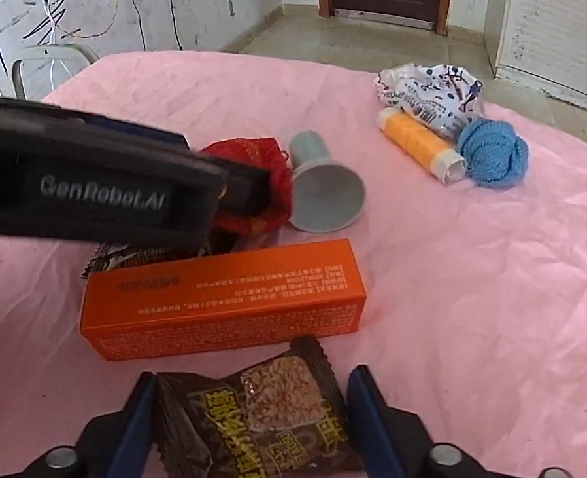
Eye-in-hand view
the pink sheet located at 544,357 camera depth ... 122 millimeters
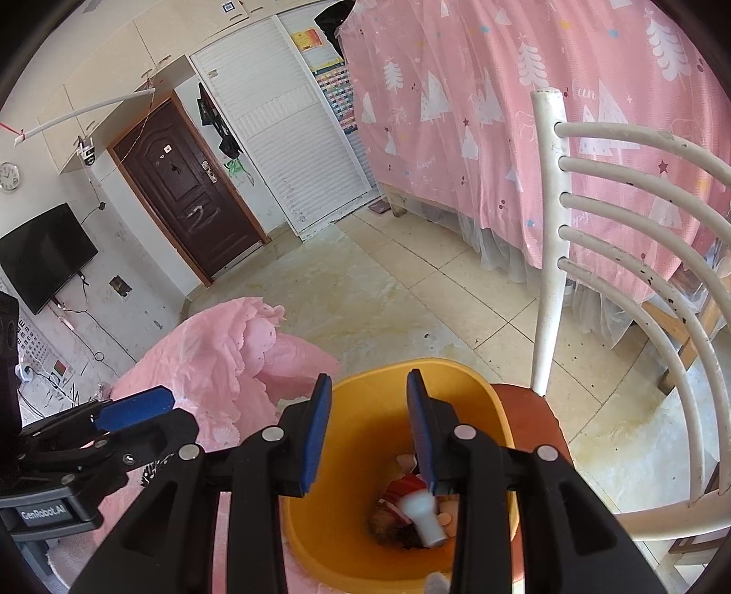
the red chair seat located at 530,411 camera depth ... 365 millimeters
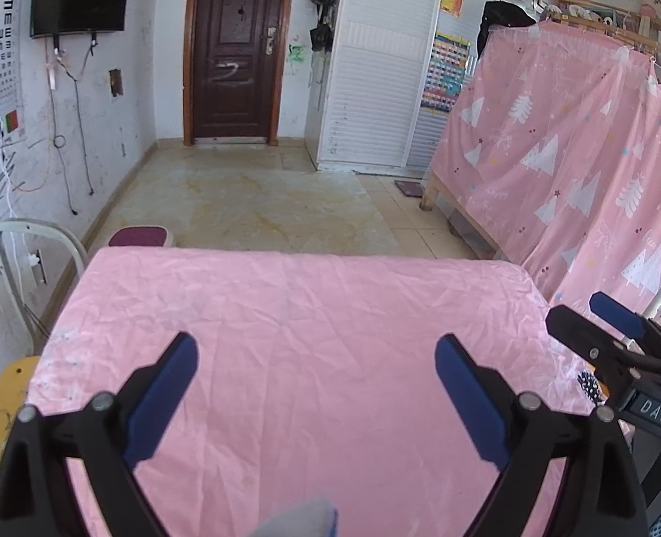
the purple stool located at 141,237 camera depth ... 1260 millimeters
